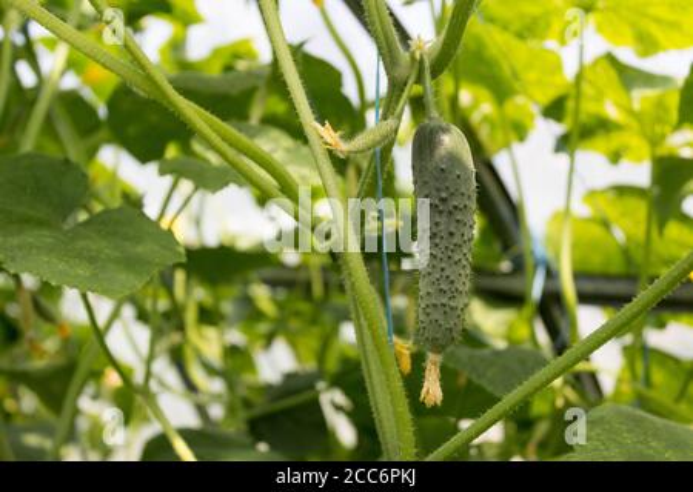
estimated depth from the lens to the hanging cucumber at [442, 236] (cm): 77.0
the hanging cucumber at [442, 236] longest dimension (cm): 14.5
